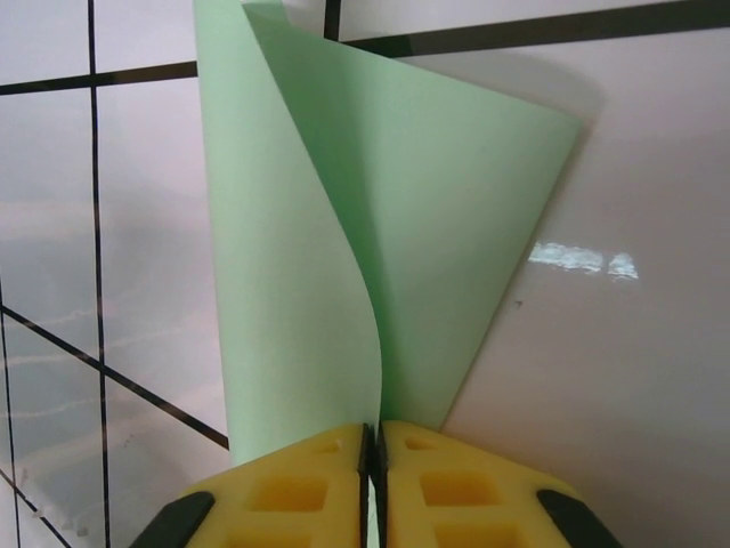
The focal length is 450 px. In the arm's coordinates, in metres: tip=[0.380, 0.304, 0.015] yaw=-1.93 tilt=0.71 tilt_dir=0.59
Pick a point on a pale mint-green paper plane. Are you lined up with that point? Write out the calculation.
Pale mint-green paper plane: pixel (379, 187)
Where the gripper would land if lowered vertically: (382, 440)
Offset right in the picture ≈ 0.005 m
Offset up in the picture ≈ 0.052 m
Picture right, in the arm's axes = (cos(yaw), sin(yaw)) = (cos(-1.93), sin(-1.93)) = (-0.352, -0.936)
Picture up, in the arm's axes = (-sin(yaw), cos(yaw)) = (0.936, -0.352)
Move = offset right × picture right + offset up × picture up = 0.005 × (-0.352, -0.936) + 0.052 × (0.936, -0.352) = (0.047, -0.023) m
Target = tip + move = (0.380, 0.304) + (0.047, -0.023) = (0.427, 0.281) m
Distance to move = √(0.047² + (-0.023)²) = 0.052 m
Lined up (within 0.02 m)? 0.052 ≥ 0.02, so no
